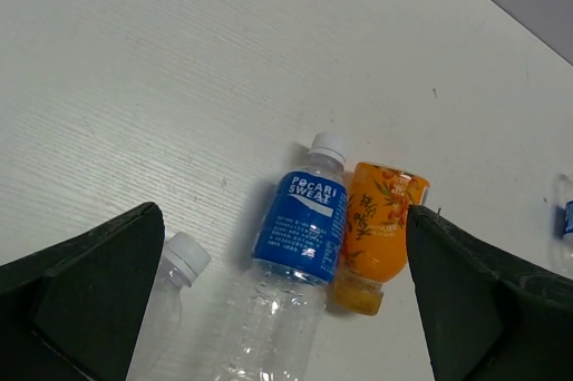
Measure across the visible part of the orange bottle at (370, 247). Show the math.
Actual span ≈ 11.5 cm
Opposite edges: (352, 309), (394, 170)
Apparent span = √((394 - 352)² + (309 - 170)²) = 145 px
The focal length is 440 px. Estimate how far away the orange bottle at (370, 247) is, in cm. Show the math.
Distance = focal length × actual span / apparent span = 440 × 11.5 / 145 = 34.9 cm
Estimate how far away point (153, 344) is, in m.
0.302
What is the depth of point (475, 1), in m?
0.535
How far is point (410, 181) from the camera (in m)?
0.338
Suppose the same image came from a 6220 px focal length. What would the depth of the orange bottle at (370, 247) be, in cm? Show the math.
Distance = focal length × actual span / apparent span = 6220 × 11.5 / 145 = 493.3 cm
